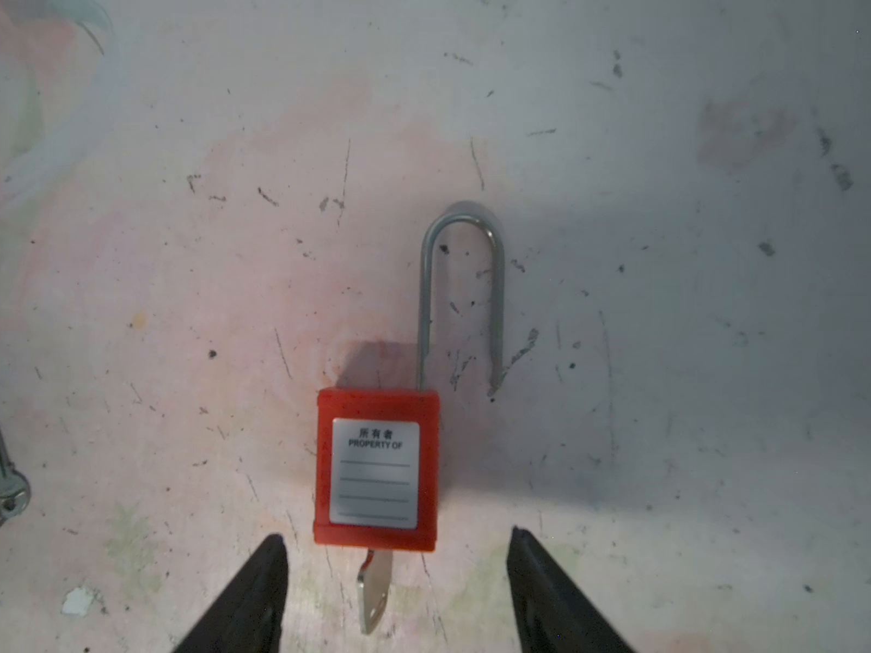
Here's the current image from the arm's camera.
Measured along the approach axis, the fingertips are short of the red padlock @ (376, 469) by 2.3 cm.
